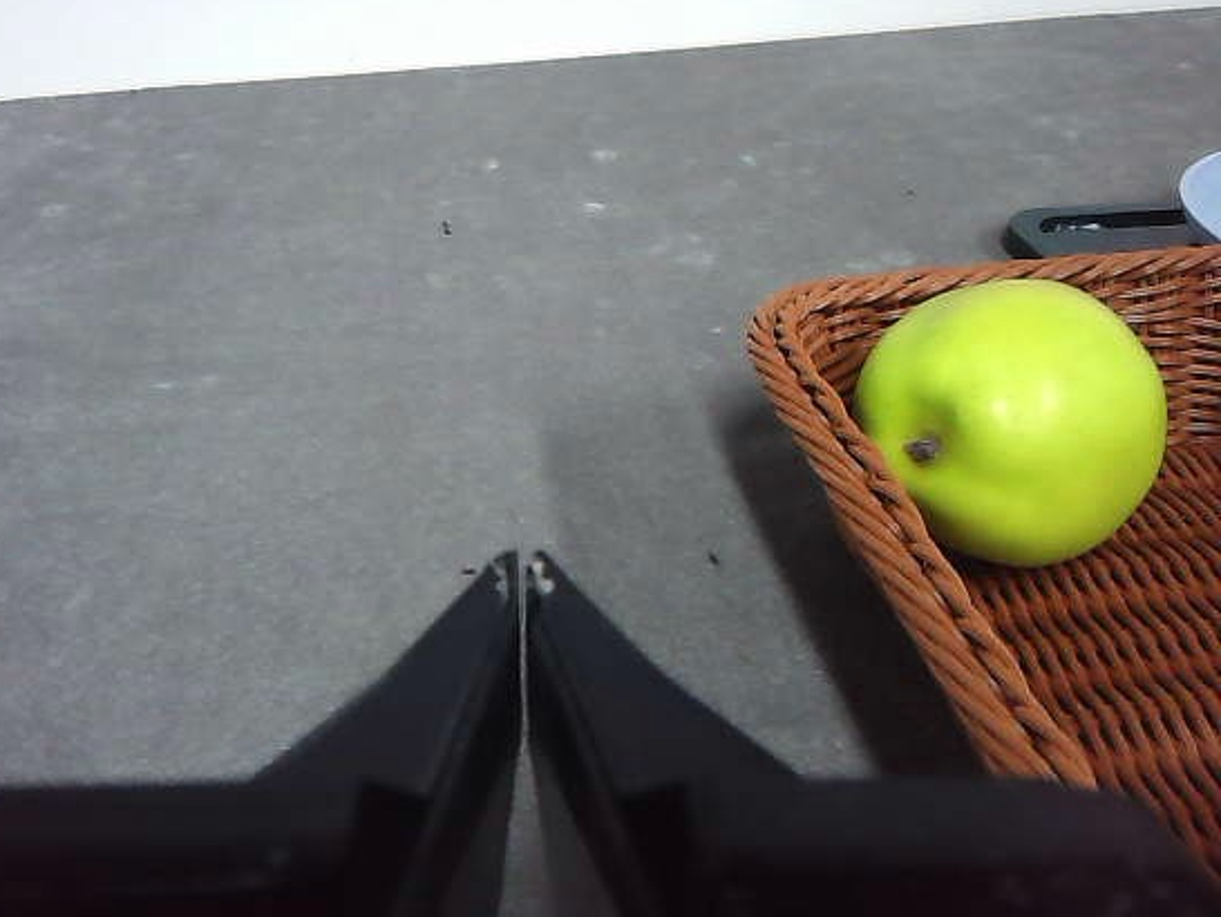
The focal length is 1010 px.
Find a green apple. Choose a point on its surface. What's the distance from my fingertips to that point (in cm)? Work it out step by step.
Where the fingertips would meet: at (521, 586), depth ≈ 13.3 cm
Green apple: at (1009, 401), depth ≈ 23.6 cm
Ahead = object depth - fingertip depth = 23.6 - 13.3 = 10.3 cm
Right of the fingertips ≈ 11.3 cm
Down from the fingertips ≈ -2.2 cm
Total distance = sqrt(ahead^2 + right^2 + down^2) = sqrt(10.3^2 + 11.3^2 + (-2.2)^2) = 15.4 cm
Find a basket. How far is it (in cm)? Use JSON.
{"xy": [1078, 669], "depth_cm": 24.4}
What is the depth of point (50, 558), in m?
0.312
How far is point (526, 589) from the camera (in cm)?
12.0
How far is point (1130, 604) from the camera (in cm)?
26.0
